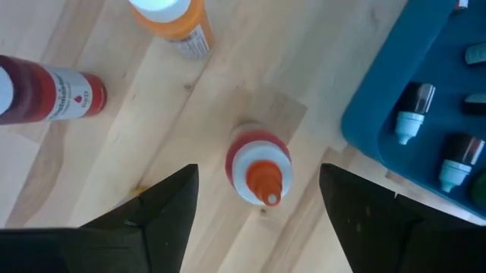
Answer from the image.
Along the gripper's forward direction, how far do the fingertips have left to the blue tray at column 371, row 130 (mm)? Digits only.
49
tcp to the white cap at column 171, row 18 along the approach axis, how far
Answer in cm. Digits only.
2.5
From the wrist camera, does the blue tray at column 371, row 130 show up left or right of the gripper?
right
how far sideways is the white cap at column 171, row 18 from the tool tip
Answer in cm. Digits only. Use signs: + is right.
-4.2
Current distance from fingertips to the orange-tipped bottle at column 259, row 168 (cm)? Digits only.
0.9
